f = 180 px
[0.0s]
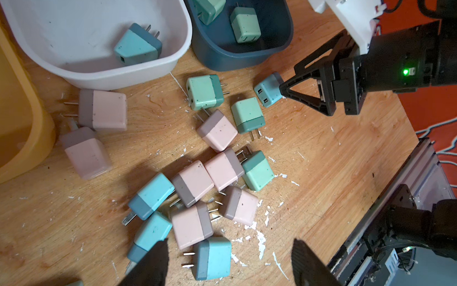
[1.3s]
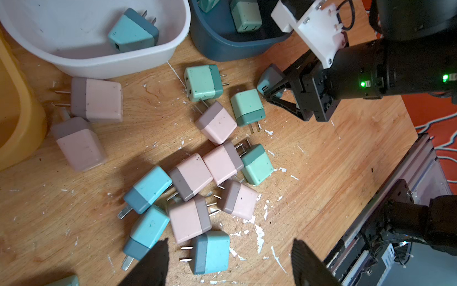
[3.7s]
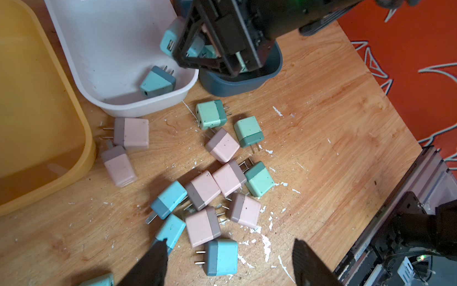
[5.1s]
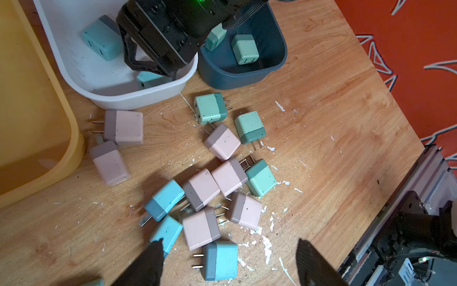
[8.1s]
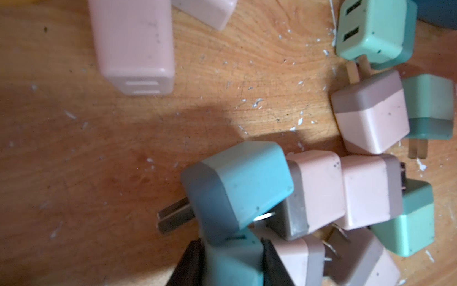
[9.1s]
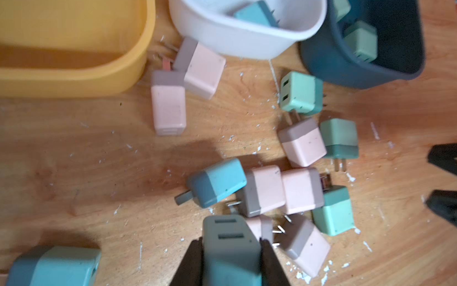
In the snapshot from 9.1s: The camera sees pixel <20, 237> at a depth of 14 centimetres.
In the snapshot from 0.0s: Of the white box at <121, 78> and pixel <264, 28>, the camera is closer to the white box at <121, 78>.
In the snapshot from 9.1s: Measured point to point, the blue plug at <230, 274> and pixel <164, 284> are 13 centimetres apart.
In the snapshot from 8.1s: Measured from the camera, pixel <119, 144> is 10 centimetres away.
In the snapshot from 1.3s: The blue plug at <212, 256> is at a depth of 23 centimetres.
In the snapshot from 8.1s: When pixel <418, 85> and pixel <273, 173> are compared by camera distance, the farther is pixel <418, 85>.
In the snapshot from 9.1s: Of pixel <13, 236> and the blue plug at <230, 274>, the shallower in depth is the blue plug at <230, 274>.
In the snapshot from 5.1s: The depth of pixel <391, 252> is 38 centimetres.
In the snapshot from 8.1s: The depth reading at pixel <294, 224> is 10 centimetres.
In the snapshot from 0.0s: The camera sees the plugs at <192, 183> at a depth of 23 centimetres.
